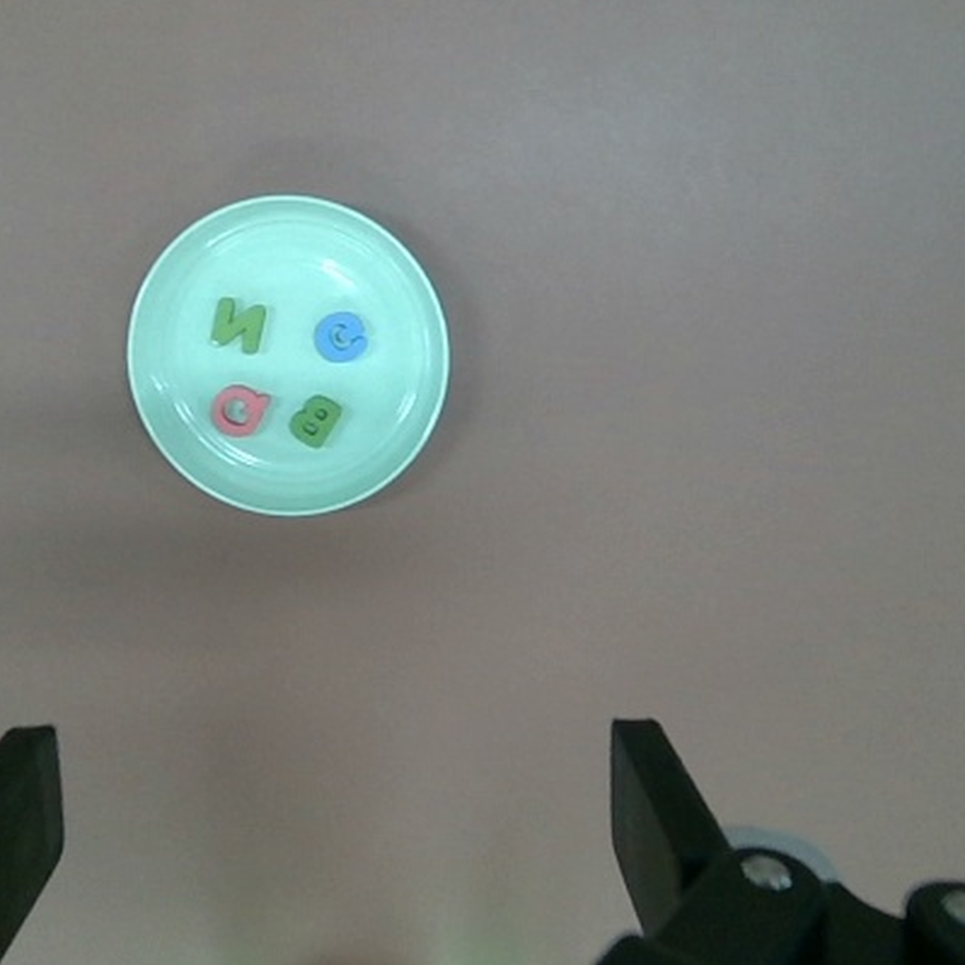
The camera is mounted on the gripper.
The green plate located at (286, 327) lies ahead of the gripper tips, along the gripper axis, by 0.441 m.
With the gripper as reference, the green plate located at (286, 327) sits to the left.
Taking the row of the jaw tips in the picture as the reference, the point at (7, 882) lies below it.
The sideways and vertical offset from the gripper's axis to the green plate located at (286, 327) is 0.055 m left and 0.054 m up.
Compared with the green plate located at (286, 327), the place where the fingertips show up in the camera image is lower.
